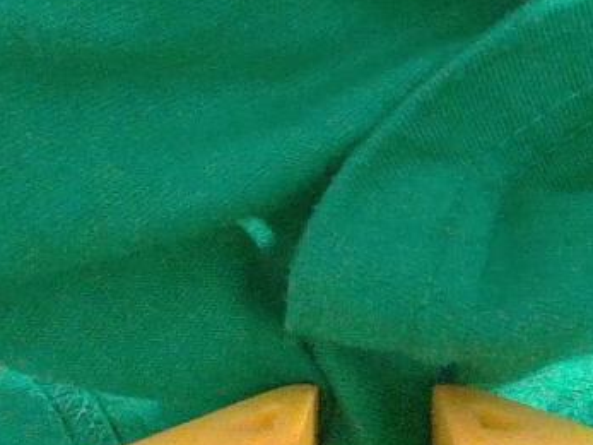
The real-world distance between pixel (503, 26) and pixel (349, 136) is approximately 2.4cm.
The distance of pixel (255, 2) from pixel (253, 137) is about 1.7cm.
In this image, the depth of pixel (556, 154) is roughly 8.4cm.
From the viewpoint of this photo, pixel (349, 136) is 8.5cm away.
Taking depth into account, pixel (369, 439) and pixel (551, 361) are 2.5cm apart.
Pixel (551, 361) appears at a camera distance of 8.2cm.
In camera coordinates, pixel (255, 2) has a depth of 8.1cm.
Pixel (253, 137) is at a depth of 8.5cm.
